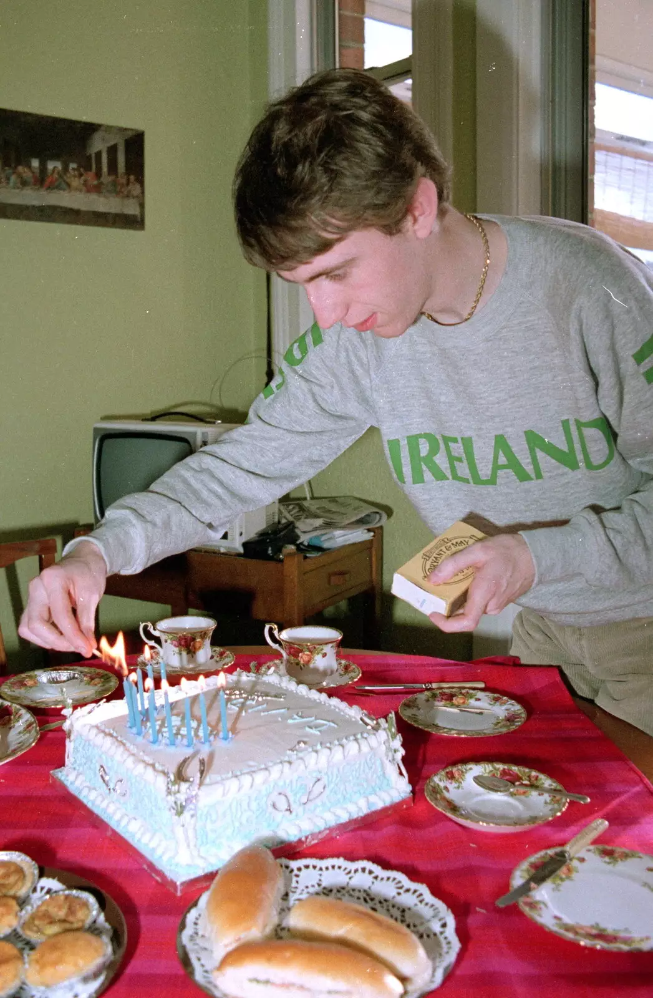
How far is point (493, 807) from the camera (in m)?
1.104
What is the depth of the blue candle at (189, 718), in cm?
112.7
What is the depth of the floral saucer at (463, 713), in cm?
138.9
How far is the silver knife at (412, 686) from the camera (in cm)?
149.9
